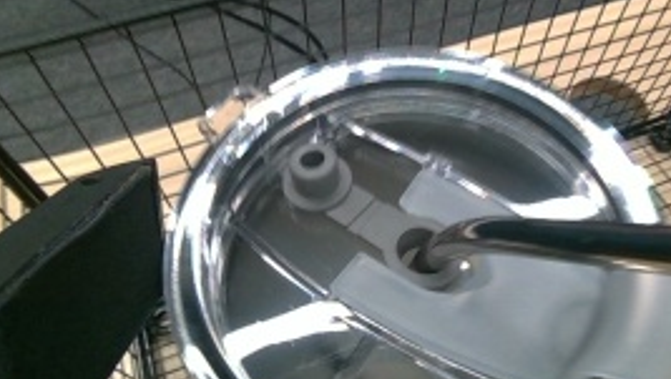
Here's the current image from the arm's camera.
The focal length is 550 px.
As seen in the photo, which lies farther from the camera: the spot at pixel (621, 13) or the spot at pixel (134, 6)?
Answer:
the spot at pixel (134, 6)
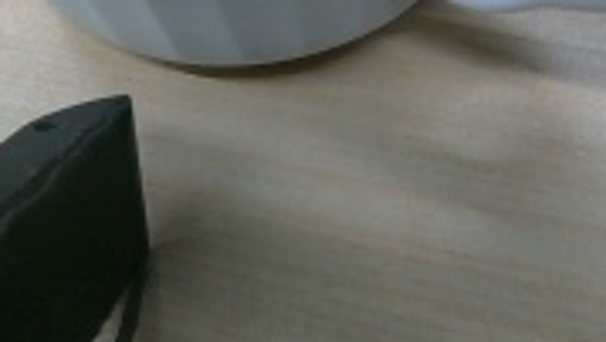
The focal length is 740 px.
As seen in the photo, which lies farther from the camera: the spot at pixel (86, 218) or the spot at pixel (492, 181)?
Answer:
the spot at pixel (492, 181)
